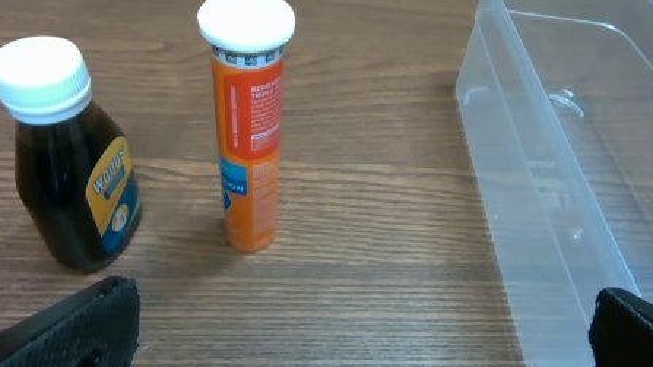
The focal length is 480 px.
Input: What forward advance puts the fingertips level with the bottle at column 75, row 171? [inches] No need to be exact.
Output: About 4 in, forward only.
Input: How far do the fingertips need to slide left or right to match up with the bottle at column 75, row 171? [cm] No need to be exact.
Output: Around 12 cm left.
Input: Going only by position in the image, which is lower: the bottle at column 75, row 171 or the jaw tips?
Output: The jaw tips are lower in the image.
